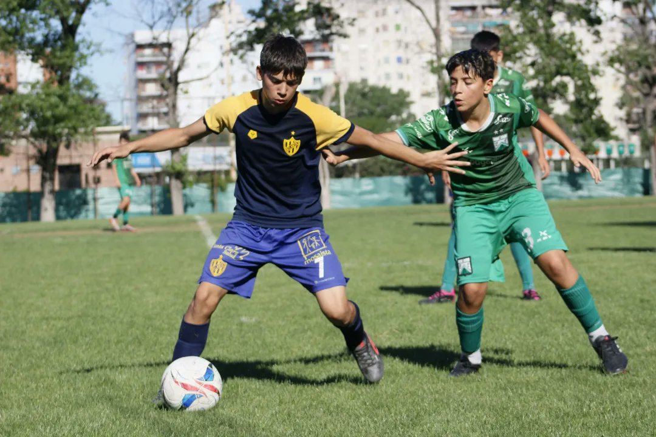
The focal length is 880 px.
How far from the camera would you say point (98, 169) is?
52.7 m

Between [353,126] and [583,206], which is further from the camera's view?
[583,206]

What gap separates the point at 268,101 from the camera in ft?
15.6

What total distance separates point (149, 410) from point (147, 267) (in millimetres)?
8327

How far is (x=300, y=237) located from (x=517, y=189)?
147 cm

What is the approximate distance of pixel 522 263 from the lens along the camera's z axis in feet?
28.1

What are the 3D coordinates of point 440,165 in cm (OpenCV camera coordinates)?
(59, -28, 469)

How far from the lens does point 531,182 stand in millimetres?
5676

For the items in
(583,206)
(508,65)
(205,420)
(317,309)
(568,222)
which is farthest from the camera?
(508,65)

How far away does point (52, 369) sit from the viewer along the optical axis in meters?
5.81

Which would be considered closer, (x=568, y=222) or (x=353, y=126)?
(x=353, y=126)

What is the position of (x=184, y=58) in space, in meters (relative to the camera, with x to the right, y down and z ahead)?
(-7.02, -7.86, 43.41)

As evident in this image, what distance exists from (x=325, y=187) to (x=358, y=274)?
3433cm

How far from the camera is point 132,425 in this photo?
4.27 metres

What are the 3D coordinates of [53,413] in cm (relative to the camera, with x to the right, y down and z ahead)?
(-141, 100, 455)

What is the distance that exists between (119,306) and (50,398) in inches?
158

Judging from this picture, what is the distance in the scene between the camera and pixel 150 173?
69.9 m

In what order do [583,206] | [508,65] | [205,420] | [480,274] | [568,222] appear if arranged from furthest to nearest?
[508,65] → [583,206] → [568,222] → [480,274] → [205,420]

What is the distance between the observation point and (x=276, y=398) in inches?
191

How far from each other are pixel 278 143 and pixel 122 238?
52.8 feet

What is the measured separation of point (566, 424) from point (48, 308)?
6152 millimetres

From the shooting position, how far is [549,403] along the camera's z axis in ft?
14.9

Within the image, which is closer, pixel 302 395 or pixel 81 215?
pixel 302 395
